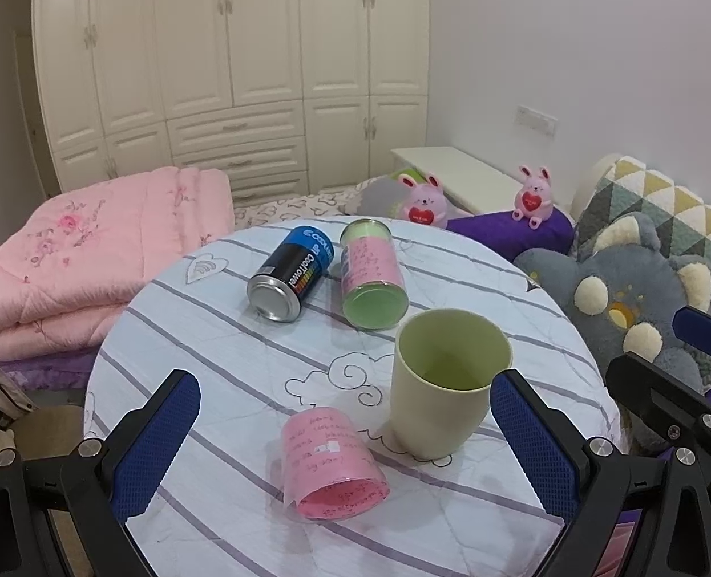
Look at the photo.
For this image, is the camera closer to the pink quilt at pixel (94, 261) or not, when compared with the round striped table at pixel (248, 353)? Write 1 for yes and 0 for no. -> 0
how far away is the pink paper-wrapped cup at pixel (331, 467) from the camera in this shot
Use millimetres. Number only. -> 188
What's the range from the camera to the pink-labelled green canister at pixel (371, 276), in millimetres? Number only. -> 338
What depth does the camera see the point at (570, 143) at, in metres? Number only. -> 1.043
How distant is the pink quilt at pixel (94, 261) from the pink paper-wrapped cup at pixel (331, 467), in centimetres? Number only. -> 87.7
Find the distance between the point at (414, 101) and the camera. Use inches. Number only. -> 75.6
